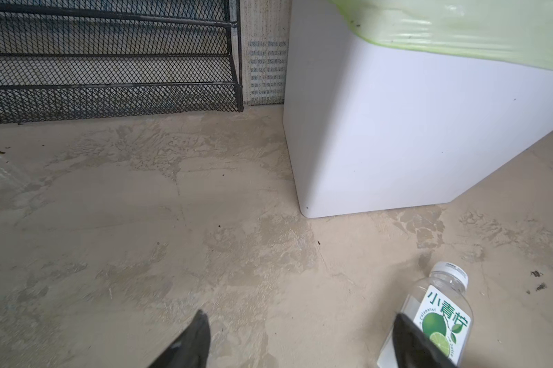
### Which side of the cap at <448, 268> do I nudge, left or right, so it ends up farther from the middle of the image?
left

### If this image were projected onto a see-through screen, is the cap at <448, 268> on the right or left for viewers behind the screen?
left

